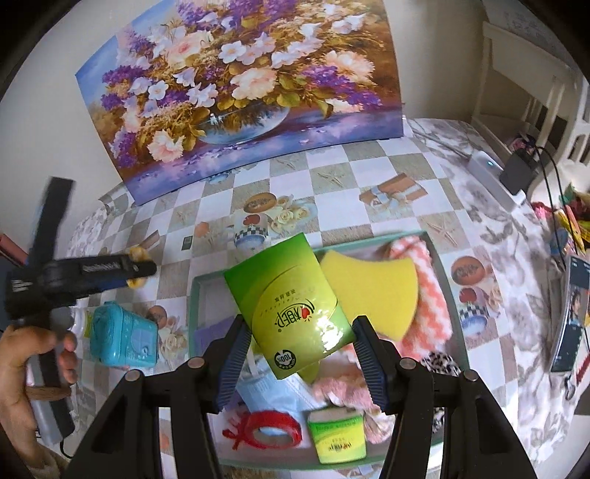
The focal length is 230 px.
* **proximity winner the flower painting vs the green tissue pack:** the green tissue pack
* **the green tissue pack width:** 44 mm
